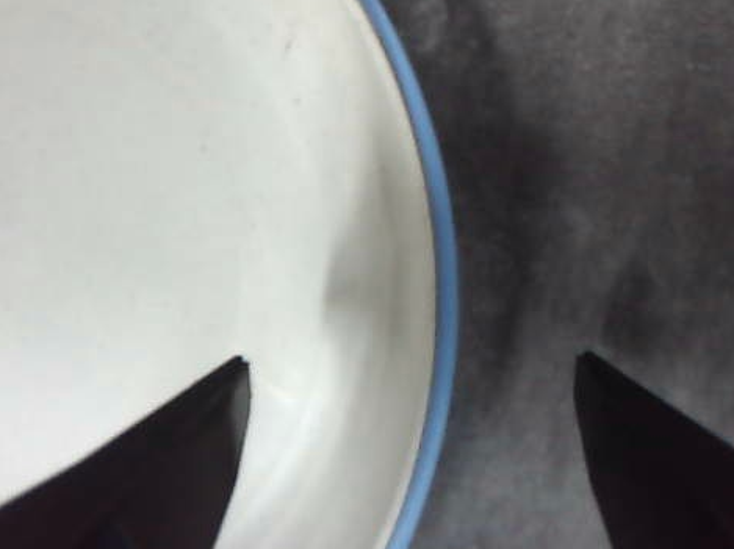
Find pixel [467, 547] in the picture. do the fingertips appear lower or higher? higher
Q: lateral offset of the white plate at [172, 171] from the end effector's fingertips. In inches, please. left: 2.0 in
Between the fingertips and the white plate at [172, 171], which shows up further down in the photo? the fingertips
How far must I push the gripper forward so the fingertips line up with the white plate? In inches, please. 1.6 in
